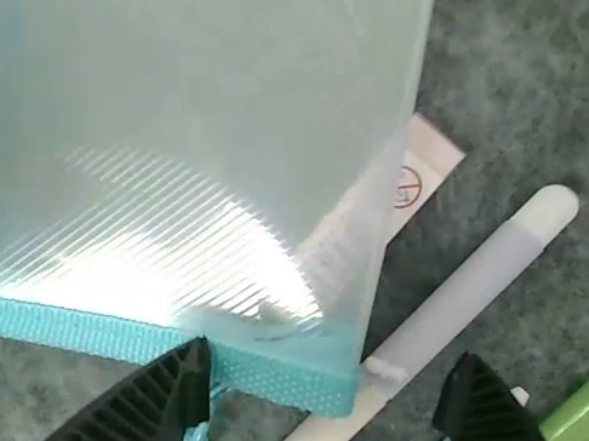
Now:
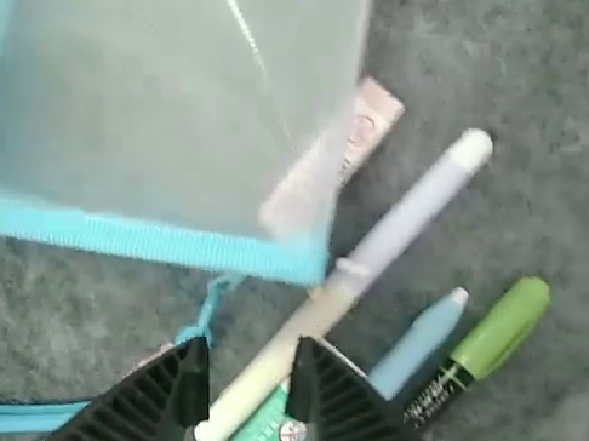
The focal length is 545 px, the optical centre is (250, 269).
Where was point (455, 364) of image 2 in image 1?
out of view
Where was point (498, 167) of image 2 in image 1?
[580, 229]
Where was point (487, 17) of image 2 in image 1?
[584, 19]
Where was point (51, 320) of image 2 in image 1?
[13, 413]
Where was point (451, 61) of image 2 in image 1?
[530, 83]
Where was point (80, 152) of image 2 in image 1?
[36, 206]
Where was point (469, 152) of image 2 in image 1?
[546, 217]
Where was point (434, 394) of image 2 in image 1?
out of view
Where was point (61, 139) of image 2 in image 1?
[11, 191]
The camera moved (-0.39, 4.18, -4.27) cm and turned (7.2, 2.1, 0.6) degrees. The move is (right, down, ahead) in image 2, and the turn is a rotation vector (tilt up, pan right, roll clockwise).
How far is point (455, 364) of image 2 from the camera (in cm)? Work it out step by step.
Match in image 1: out of view, so can't triangulate
Depth ~ 18.7 cm
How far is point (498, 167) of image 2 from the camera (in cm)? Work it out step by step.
Match in image 1: (580, 229)
Lens distortion: small
Without the rotation = (580, 229) rotated by (-7.2, -2.1, -0.6) degrees = (553, 294)
Disparity in y = 294 - 167 = 127 px
Pixels from centre = 294 - 269 = 25 px
Depth = (focal length * move down - pixels from centre * move ahead) / disparity = (545 * 4.18 - 25 * (-4.27)) / 127 = (2278.1 - (-106.75)) / 127 = 2384.85 / 127 = 18.8 cm
